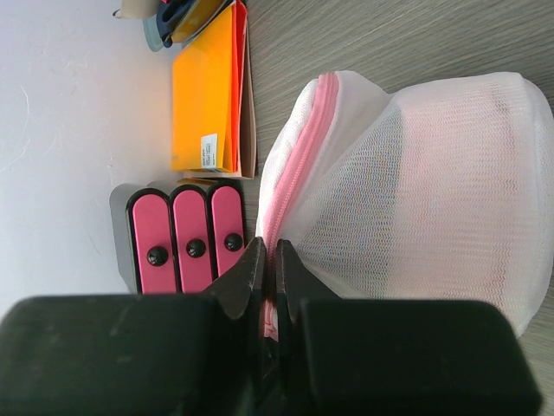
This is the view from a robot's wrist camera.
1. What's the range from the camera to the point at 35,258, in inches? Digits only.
24.7
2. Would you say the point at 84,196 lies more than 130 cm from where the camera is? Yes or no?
No.
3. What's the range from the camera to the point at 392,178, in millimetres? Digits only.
171
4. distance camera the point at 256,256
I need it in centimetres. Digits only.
11.9
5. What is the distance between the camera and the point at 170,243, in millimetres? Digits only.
506
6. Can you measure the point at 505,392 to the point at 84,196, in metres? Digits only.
0.759
